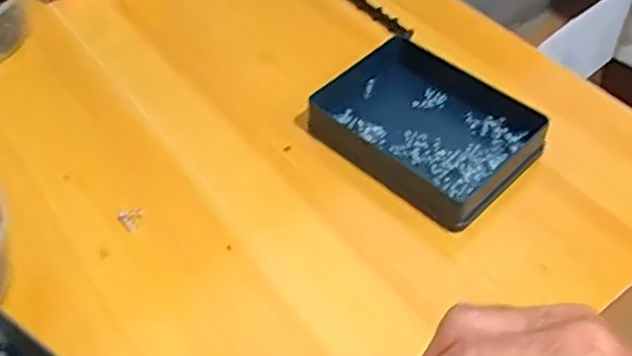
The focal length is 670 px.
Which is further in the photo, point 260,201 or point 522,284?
point 260,201

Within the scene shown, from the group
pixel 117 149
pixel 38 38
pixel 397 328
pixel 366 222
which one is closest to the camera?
pixel 397 328

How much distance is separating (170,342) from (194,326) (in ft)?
0.058

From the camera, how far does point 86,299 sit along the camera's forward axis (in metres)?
0.427

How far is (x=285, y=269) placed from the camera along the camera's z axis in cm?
43.8

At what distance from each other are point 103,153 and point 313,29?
211mm

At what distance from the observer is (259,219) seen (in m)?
0.464

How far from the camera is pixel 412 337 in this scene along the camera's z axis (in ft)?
1.309

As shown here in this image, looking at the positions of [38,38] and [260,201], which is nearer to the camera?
[260,201]

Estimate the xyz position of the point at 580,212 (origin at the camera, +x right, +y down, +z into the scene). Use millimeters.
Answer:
(181, 24, 454)

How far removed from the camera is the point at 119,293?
0.431 metres

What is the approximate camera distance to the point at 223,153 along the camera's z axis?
50.7cm

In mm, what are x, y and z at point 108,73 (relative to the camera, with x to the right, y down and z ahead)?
(-177, -89, 573)

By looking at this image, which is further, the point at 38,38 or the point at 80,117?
the point at 38,38

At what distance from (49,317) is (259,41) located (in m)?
0.297

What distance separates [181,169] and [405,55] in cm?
19.7

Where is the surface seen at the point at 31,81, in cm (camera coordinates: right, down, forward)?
(-23.9, -8.1, 56.5)

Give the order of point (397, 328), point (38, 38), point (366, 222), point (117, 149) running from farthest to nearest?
point (38, 38), point (117, 149), point (366, 222), point (397, 328)

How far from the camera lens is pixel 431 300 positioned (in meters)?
0.419

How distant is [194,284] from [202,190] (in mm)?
79

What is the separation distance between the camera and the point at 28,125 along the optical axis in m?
0.532

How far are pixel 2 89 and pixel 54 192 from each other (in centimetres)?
13.1

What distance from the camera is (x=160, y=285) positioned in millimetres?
436
